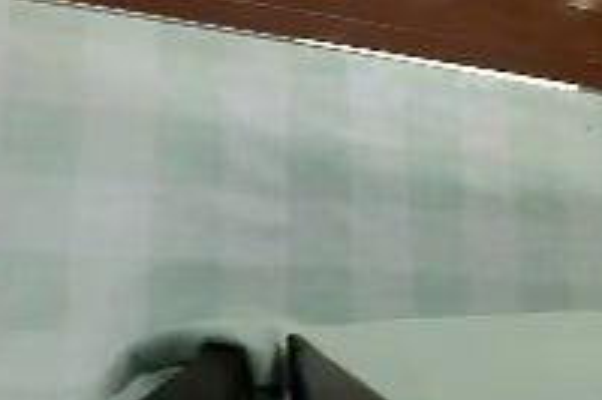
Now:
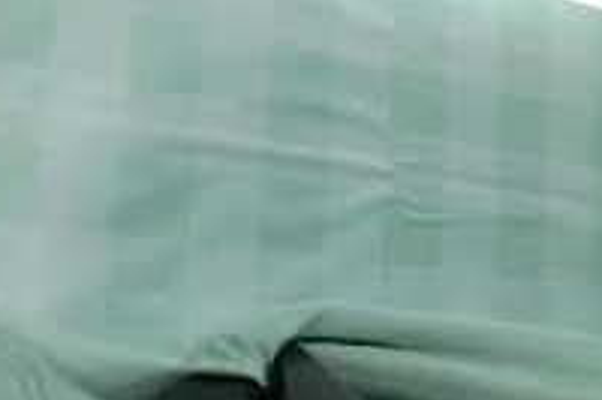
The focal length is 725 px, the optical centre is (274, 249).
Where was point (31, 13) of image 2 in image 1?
out of view
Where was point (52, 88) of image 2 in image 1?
out of view
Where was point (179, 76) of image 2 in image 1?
[34, 306]
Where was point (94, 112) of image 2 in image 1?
out of view
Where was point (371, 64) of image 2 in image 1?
[257, 260]
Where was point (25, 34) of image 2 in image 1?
out of view
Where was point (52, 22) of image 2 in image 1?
out of view
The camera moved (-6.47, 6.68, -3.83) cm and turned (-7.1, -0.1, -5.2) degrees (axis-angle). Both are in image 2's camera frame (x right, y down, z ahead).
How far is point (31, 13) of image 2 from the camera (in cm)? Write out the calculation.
In image 1: out of view, so can't triangulate
Estimated depth ≈ 36.7 cm
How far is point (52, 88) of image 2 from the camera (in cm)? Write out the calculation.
In image 1: out of view, so can't triangulate
Estimated depth ≈ 36.7 cm
